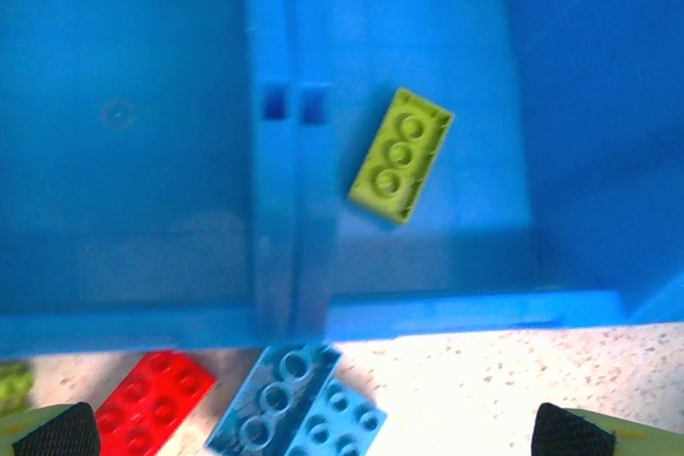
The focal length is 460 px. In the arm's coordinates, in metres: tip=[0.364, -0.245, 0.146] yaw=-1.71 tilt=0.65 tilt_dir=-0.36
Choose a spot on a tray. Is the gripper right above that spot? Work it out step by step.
Tray: at (108, 326)
Where the gripper would land: (275, 381)
Offset right in the picture ≈ -0.063 m
Offset up in the picture ≈ 0.023 m
Picture right, in the arm's axes = (cos(yaw), sin(yaw)) = (cos(-1.71), sin(-1.71)) = (-0.139, -0.990)
Picture up, in the arm's axes = (-sin(yaw), cos(yaw)) = (0.990, -0.139)
Move = offset right * picture right + offset up * picture up = -0.063 * (-0.139, -0.990) + 0.023 * (0.990, -0.139) = (0.032, 0.059) m
Goal = tip + move = (0.364, -0.245) + (0.032, 0.059) = (0.396, -0.186) m
Length of the move = sqrt(0.032^2 + 0.059^2) = 0.067 m
Lined up (within 0.02 m)? 0.067 >= 0.02, so no
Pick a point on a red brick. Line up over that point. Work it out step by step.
Red brick: at (151, 418)
Where the gripper would land: (275, 381)
Offset right in the picture ≈ -0.053 m
Offset up in the picture ≈ -0.016 m
Picture right, in the arm's axes = (cos(yaw), sin(yaw)) = (cos(-1.71), sin(-1.71)) = (-0.139, -0.990)
Picture up, in the arm's axes = (-sin(yaw), cos(yaw)) = (0.990, -0.139)
Move = offset right * picture right + offset up * picture up = -0.053 * (-0.139, -0.990) + (-0.016) * (0.990, -0.139) = (-0.008, 0.055) m
Goal = tip + move = (0.364, -0.245) + (-0.008, 0.055) = (0.356, -0.190) m
Length of the move = sqrt((-0.008)^2 + 0.055^2) = 0.056 m
Lined up already (within 0.02 m)? 0.056 >= 0.02, so no
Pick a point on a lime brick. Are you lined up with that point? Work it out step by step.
Lime brick: at (401, 154)
Where the gripper would land: (275, 381)
Offset right in the picture ≈ 0.063 m
Offset up in the picture ≈ 0.111 m
Picture right, in the arm's axes = (cos(yaw), sin(yaw)) = (cos(-1.71), sin(-1.71)) = (-0.139, -0.990)
Picture up, in the arm's axes = (-sin(yaw), cos(yaw)) = (0.990, -0.139)
Move = offset right * picture right + offset up * picture up = 0.063 * (-0.139, -0.990) + 0.111 * (0.990, -0.139) = (0.101, -0.078) m
Goal = tip + move = (0.364, -0.245) + (0.101, -0.078) = (0.465, -0.323) m
Length of the move = sqrt(0.101^2 + (-0.078)^2) = 0.128 m
Lined up (within 0.02 m)? 0.128 >= 0.02, so no
